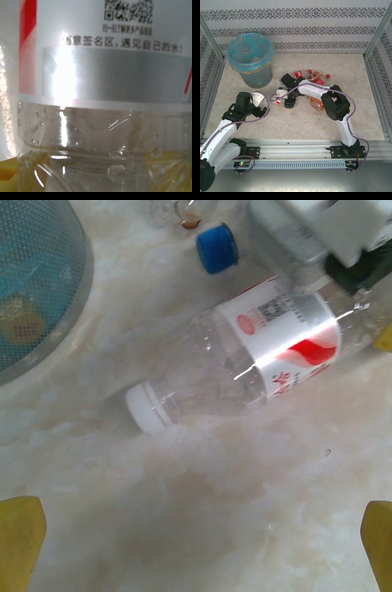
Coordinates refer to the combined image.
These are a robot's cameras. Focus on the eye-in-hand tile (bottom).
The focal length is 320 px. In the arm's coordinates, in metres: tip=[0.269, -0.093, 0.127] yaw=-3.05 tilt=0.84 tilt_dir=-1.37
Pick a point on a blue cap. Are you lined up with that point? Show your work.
Blue cap: pixel (216, 248)
Going straight down, the gripper lands at: (225, 521)
Gap right in the image ~ 0.000 m
Gap up in the image ~ 0.179 m
Image right, in the arm's axes = (cos(yaw), sin(yaw)) = (cos(-3.05), sin(-3.05)) = (-0.996, -0.091)
Image up, in the arm's axes = (-sin(yaw), cos(yaw)) = (0.091, -0.996)
Move = gap right * image right + gap up * image up = 0.000 * (-0.996, -0.091) + 0.179 * (0.091, -0.996) = (0.016, -0.178) m
Target = tip + move = (0.269, -0.093) + (0.016, -0.178) = (0.285, -0.271) m
Distance to move = sqrt(0.016**2 + (-0.178)**2) = 0.179 m
Lined up (within 0.02 m)? 0.179 >= 0.02, so no
